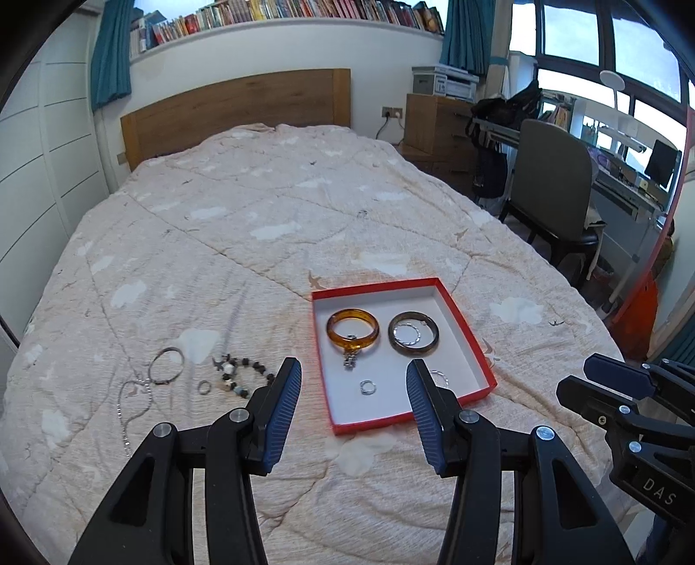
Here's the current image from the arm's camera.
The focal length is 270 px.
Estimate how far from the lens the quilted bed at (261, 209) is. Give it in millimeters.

671 millimeters

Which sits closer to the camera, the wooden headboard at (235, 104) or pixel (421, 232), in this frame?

pixel (421, 232)

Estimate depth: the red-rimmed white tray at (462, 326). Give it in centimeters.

35.7 centimeters

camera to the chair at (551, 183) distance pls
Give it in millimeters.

784 millimeters

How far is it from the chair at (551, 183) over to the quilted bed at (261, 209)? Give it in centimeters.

107.2 centimeters

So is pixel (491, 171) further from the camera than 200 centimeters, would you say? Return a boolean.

false

